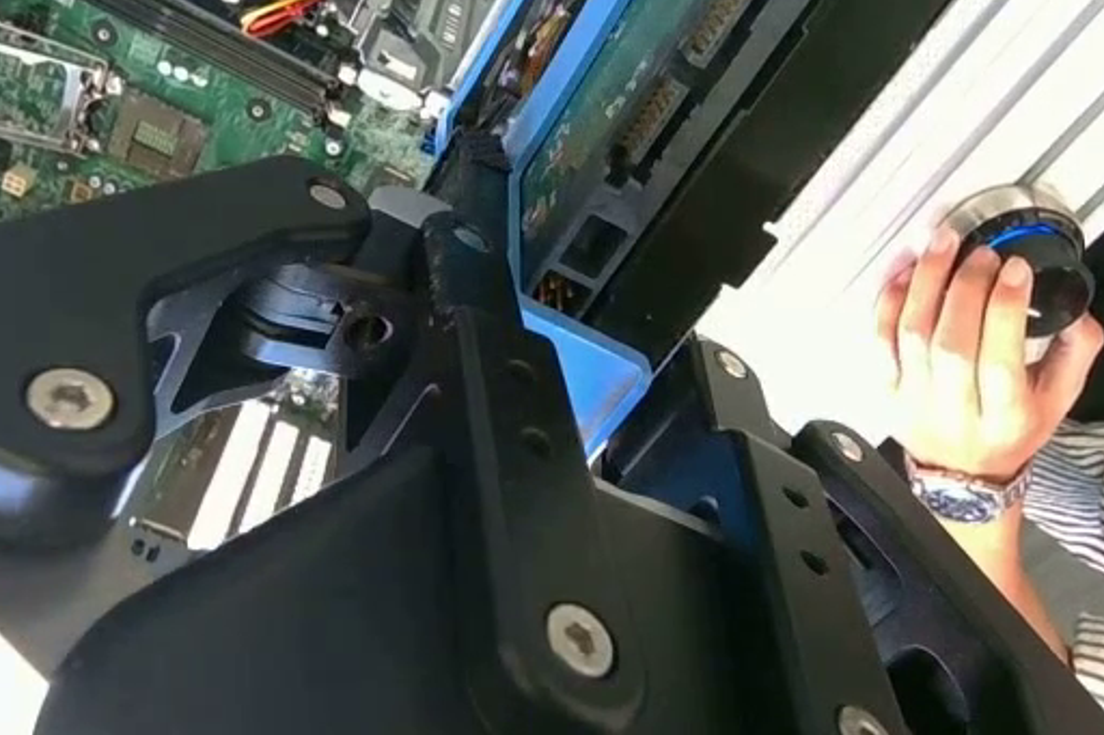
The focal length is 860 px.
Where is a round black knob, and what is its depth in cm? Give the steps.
Position in the image: (1023, 220)
Endpoints: (980, 196), (1084, 311)
Apparent size = sqrt((1084 - 980)^2 + (311 - 196)^2) = 155 px
Actual size: about 7.3 cm
Distance = focal length * actual size / apparent size = 860 * 7.3 / 155 = 40.5 cm
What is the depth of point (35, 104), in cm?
40.4
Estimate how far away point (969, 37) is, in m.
0.395
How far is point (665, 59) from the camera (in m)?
0.116
